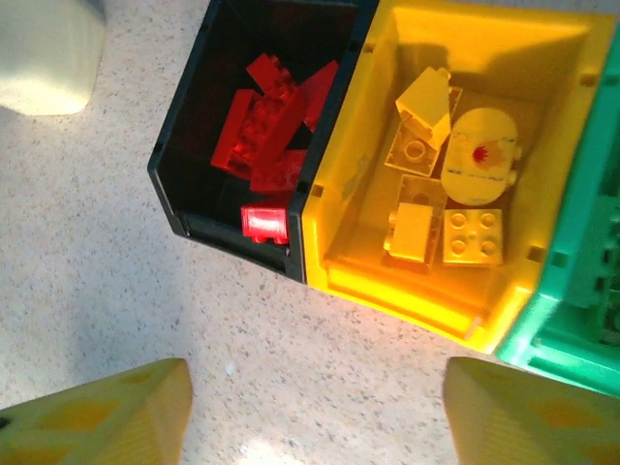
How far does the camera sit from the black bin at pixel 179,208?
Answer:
About 28.6 cm.
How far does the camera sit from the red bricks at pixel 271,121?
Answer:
About 27.0 cm.
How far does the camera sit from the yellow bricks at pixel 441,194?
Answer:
About 24.3 cm.
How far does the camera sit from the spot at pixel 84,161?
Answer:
About 38.9 cm.
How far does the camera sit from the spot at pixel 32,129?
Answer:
About 42.3 cm.
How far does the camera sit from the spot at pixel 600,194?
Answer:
About 21.2 cm.
